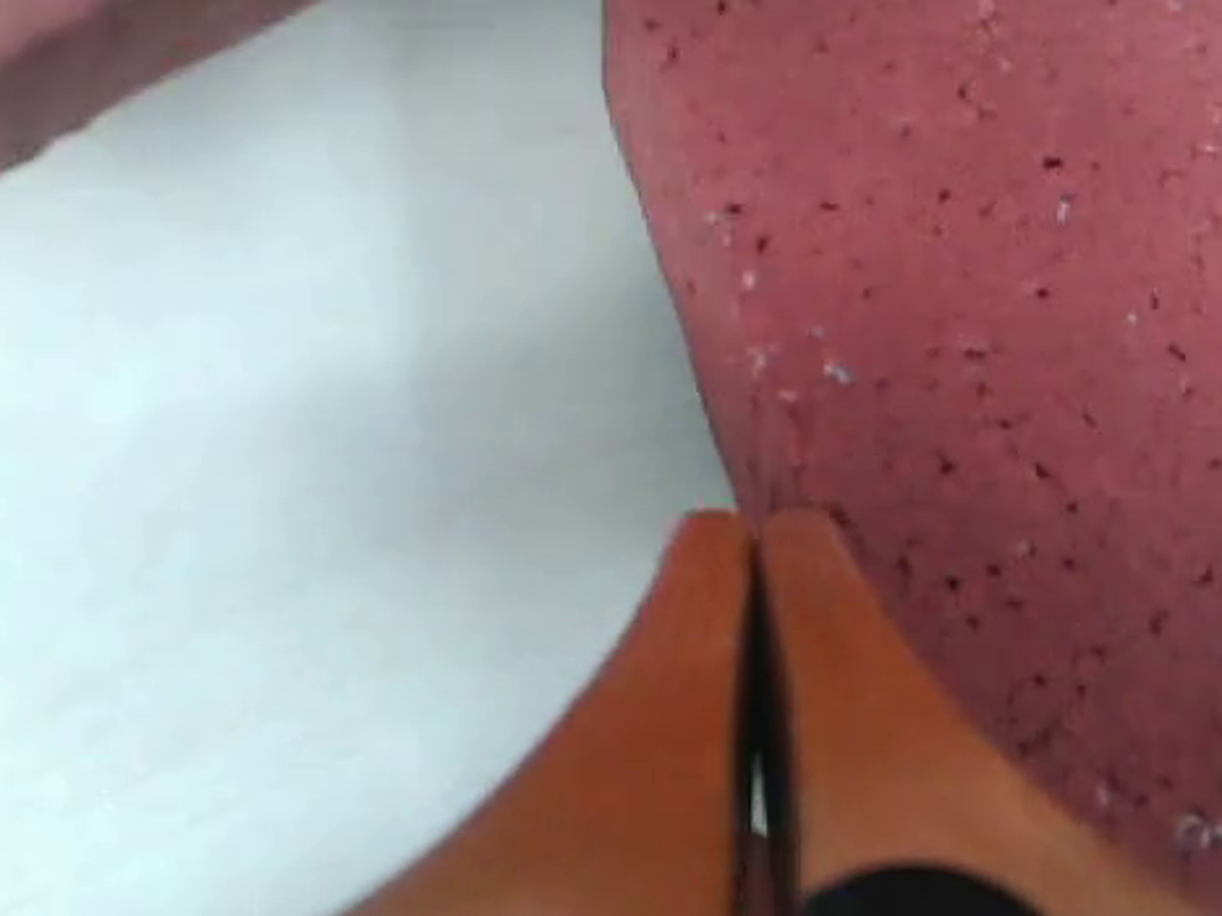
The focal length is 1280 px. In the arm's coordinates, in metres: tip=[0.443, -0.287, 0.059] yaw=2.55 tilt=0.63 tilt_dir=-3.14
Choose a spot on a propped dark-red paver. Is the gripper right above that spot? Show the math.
Propped dark-red paver: at (1102, 153)
Going straight down, the gripper lands at: (508, 498)
Error right in the picture ≈ 0.035 m
Error up in the picture ≈ 0.044 m
Picture right, in the arm's axes = (cos(yaw), sin(yaw)) = (cos(2.55), sin(2.55)) = (-0.830, 0.558)
Picture up, in the arm's axes = (-sin(yaw), cos(yaw)) = (-0.558, -0.830)
Move = error right · picture right + error up · picture up = 0.035 · (-0.830, 0.558) + 0.044 · (-0.558, -0.830) = (-0.054, -0.017) m
Goal = tip + move = (0.443, -0.287) + (-0.054, -0.017) = (0.389, -0.304) m
Distance to move = √((-0.054)² + (-0.017)²) = 0.057 m
Lined up (within 0.02 m)? 0.057 ≥ 0.02, so no
